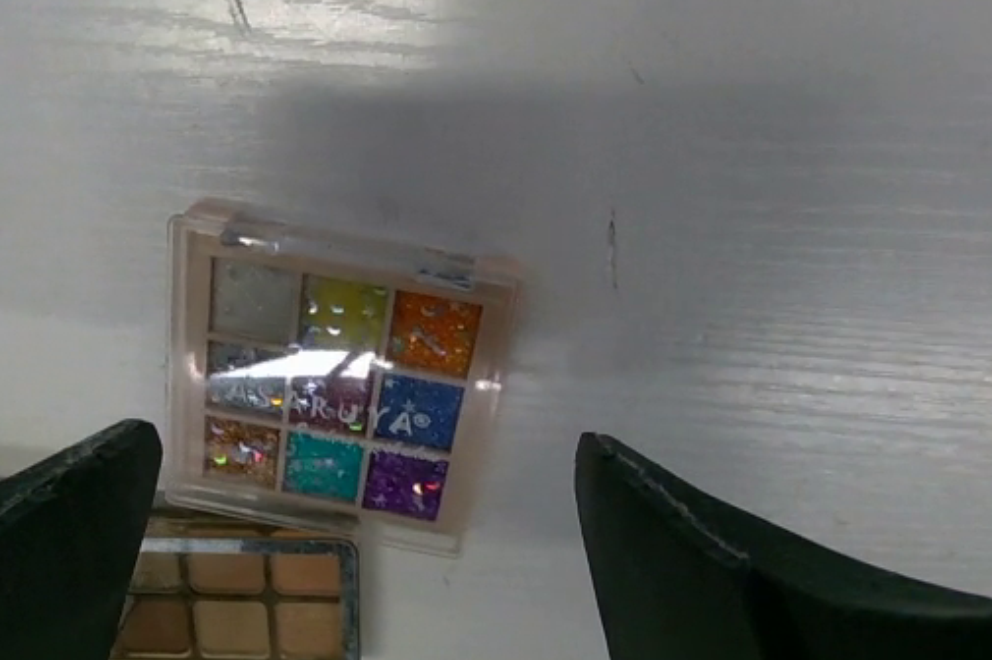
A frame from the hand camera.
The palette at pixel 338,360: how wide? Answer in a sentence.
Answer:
The palette at pixel 338,360 is approximately 0.072 m in width.
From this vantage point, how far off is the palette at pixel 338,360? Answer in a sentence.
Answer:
From the viewpoint of this photo, the palette at pixel 338,360 is 0.167 m away.
